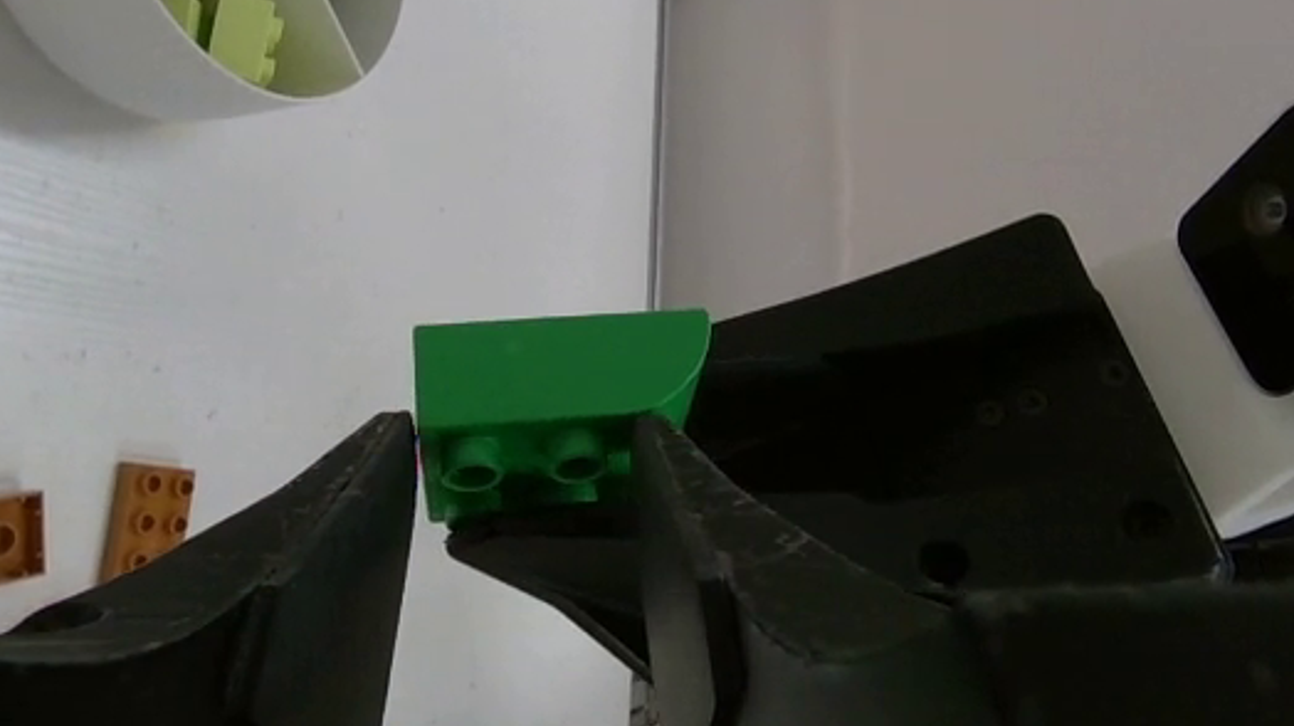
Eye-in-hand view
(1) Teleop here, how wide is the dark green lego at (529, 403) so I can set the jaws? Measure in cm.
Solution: 2.9 cm
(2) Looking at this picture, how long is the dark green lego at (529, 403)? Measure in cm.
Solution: 4.1 cm
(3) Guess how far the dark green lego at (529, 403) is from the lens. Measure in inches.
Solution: 5.6 in
